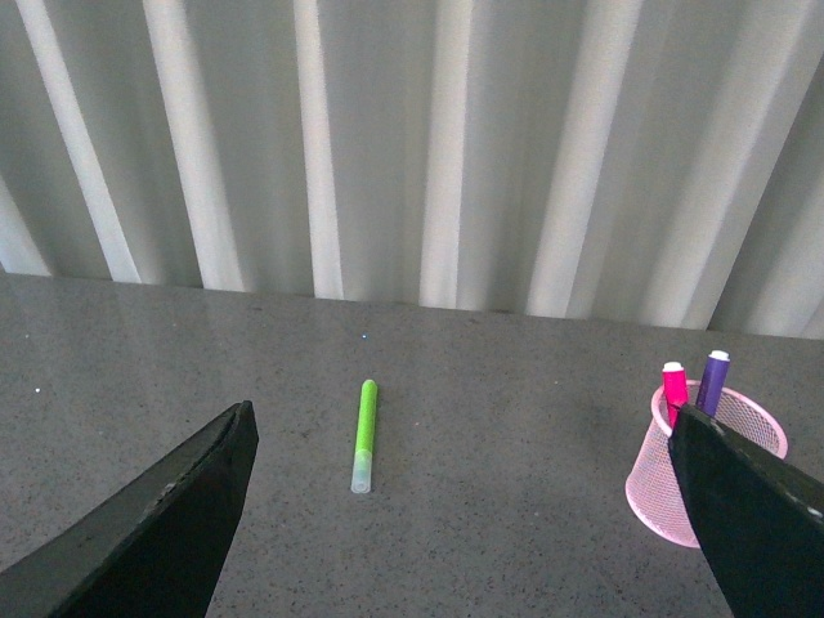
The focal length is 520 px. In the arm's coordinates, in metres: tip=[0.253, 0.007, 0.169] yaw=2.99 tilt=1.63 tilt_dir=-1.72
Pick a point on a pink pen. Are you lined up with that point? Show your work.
Pink pen: pixel (676, 393)
Going straight down, the gripper lands: below the picture
Gap right in the picture ≈ 0.181 m
Gap up in the picture ≈ 0.213 m
Picture right, in the arm's axes = (cos(yaw), sin(yaw)) = (cos(2.99), sin(2.99)) = (-0.989, 0.151)
Picture up, in the arm's axes = (-sin(yaw), cos(yaw)) = (-0.151, -0.989)
Move = gap right × picture right + gap up × picture up = 0.181 × (-0.989, 0.151) + 0.213 × (-0.151, -0.989) = (-0.211, -0.183) m
New position = tip + move = (0.253, 0.007) + (-0.211, -0.183) = (0.042, -0.176) m
Length of the move = √((-0.211)² + (-0.183)²) = 0.279 m
Lined up (within 0.02 m)? 0.279 ≥ 0.02, so no
